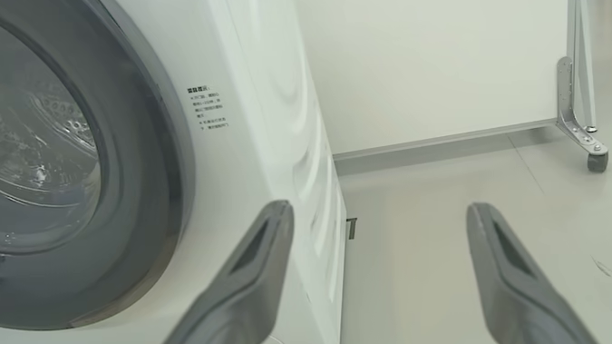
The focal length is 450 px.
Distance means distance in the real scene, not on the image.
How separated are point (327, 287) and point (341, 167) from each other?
1.810 feet

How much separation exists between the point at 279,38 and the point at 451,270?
479mm

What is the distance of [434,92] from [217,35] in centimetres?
71.0

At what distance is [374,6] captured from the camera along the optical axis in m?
0.922

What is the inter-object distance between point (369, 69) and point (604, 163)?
1.799ft

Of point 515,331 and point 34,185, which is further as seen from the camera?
point 34,185

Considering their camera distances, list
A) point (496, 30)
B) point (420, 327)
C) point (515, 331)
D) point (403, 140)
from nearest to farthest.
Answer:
point (515, 331), point (420, 327), point (496, 30), point (403, 140)

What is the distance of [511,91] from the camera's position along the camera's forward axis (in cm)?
98.7

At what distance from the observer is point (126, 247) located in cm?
48.1

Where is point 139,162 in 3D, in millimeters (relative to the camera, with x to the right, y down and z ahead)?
(-156, -9, 442)

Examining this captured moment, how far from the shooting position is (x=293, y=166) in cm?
57.5

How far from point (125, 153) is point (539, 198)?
78.1cm

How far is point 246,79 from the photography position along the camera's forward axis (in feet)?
1.454

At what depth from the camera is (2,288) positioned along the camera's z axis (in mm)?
524

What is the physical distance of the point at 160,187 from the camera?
444mm

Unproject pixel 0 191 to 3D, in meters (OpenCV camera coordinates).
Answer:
(-0.355, 0.022, 0.560)

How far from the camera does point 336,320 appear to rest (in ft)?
2.209

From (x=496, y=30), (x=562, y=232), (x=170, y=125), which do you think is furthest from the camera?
(x=496, y=30)

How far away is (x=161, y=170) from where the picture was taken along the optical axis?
1.427 ft

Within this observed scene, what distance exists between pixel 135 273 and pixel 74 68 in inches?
8.31

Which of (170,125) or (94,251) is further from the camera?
(94,251)

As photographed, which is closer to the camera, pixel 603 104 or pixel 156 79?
pixel 156 79

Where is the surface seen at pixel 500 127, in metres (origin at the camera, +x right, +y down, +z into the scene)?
(0.468, -0.107, 1.033)
